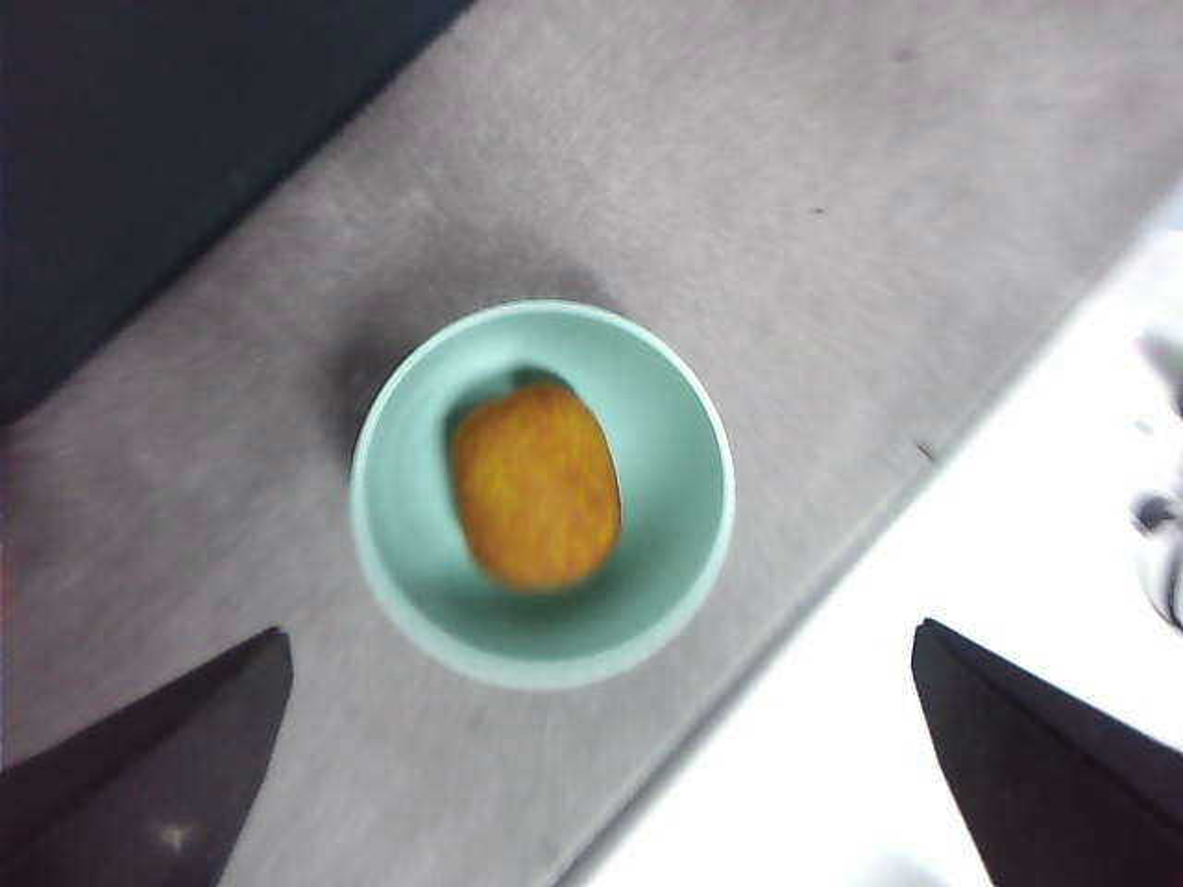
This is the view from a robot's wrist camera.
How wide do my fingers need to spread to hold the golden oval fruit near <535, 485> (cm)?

5.5 centimetres.

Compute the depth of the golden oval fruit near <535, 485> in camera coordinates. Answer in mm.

273 millimetres.

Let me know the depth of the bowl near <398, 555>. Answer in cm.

27.0 centimetres.

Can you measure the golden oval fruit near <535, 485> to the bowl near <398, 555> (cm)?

4.9 centimetres.

